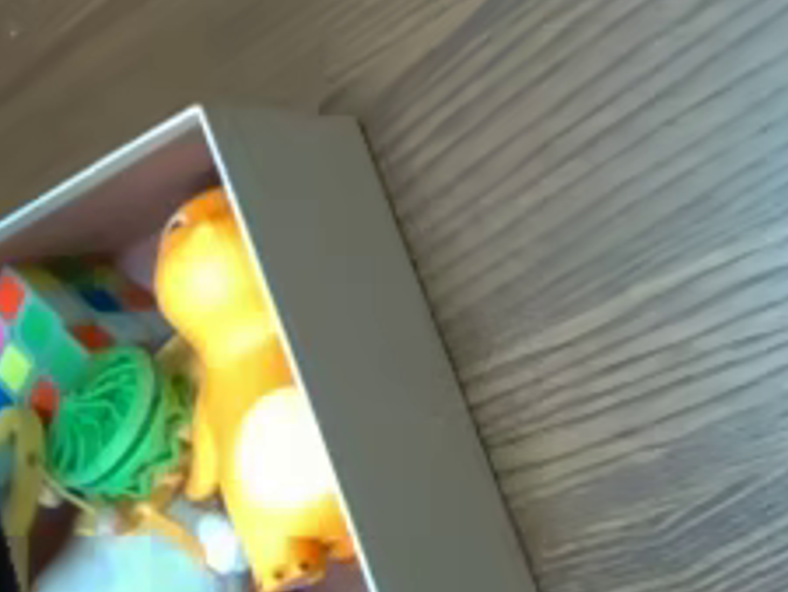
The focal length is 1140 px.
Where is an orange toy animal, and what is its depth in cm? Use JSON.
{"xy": [257, 450], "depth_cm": 36.9}
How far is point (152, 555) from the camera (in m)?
0.400
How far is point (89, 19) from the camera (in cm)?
50.3
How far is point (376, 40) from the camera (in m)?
0.441
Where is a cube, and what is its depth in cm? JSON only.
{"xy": [64, 310], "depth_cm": 43.2}
